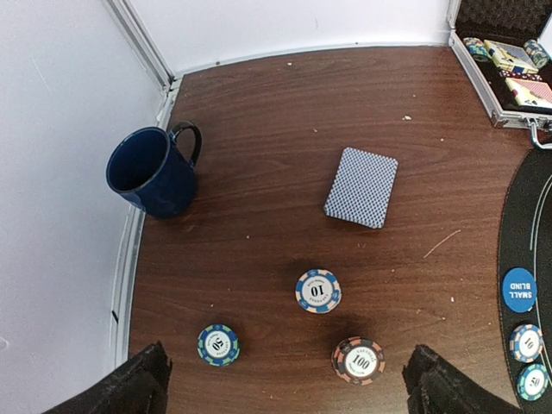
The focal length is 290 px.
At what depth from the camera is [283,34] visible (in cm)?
44.6

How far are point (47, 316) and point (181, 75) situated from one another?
473mm

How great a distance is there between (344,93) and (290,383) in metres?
0.374

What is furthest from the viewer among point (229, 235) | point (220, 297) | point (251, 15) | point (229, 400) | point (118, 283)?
point (251, 15)

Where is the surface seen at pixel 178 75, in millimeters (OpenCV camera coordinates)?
(-207, -277, 506)

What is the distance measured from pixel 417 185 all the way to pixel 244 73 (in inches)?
12.99

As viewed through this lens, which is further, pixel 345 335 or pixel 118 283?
pixel 118 283

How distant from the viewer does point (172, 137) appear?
0.304m

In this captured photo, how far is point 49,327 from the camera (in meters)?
0.248

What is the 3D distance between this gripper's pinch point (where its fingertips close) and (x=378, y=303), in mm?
201

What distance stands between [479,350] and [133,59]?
661 mm

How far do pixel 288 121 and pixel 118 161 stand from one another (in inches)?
9.00

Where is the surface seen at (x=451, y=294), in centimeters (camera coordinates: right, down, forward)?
(17.1, 8.1, 25.5)

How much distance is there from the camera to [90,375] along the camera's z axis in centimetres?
29.3

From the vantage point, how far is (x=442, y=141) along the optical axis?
32.8cm

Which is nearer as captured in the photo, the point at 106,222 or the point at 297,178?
the point at 297,178

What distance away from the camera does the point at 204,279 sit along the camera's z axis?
313 mm

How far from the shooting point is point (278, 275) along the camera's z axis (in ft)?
0.982

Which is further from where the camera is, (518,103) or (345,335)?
(518,103)

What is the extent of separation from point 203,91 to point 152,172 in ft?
0.589

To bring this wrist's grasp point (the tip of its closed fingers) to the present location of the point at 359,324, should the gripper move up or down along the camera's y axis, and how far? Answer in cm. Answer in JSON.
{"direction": "down", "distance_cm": 5.4}

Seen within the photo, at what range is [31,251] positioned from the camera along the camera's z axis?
0.785 feet

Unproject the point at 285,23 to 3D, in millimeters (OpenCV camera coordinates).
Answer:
(4, -330, 426)

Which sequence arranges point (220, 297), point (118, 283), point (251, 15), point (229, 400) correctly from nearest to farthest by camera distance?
1. point (229, 400)
2. point (220, 297)
3. point (118, 283)
4. point (251, 15)

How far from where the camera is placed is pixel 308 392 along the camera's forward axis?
0.802ft

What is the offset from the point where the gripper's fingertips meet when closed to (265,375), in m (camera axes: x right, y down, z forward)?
(-0.019, 0.106, 0.166)

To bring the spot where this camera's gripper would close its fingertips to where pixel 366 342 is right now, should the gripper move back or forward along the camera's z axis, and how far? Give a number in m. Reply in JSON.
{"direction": "forward", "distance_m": 0.127}
